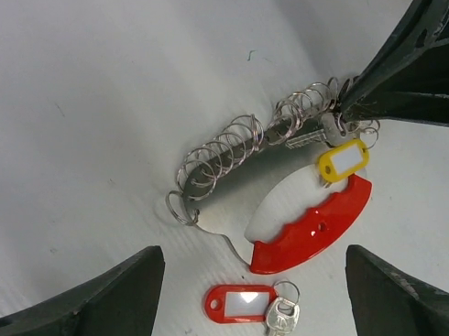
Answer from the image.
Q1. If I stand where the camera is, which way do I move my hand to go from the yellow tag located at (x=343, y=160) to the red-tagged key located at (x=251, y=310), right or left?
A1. left

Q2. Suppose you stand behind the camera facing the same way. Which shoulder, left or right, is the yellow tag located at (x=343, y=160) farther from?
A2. left

